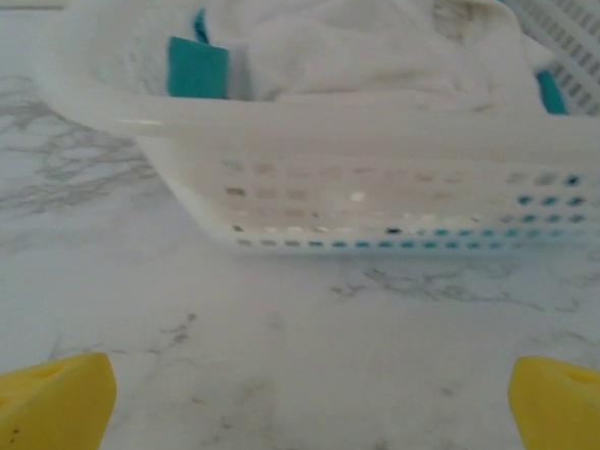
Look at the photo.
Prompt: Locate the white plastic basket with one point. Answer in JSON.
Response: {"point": [391, 203]}

